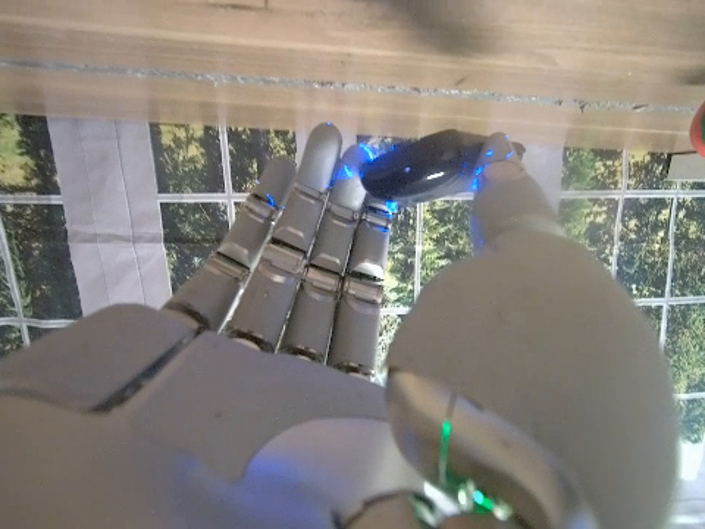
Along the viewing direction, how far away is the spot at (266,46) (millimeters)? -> Its depth is about 212 mm.
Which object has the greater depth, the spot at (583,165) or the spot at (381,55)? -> That would be the spot at (583,165).
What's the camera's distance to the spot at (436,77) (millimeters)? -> The camera is 256 mm from the spot at (436,77).
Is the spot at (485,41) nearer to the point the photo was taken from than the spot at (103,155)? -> yes
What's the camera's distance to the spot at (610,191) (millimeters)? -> The depth is 601 mm.
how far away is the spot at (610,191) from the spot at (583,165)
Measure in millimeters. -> Looks like 72 mm.
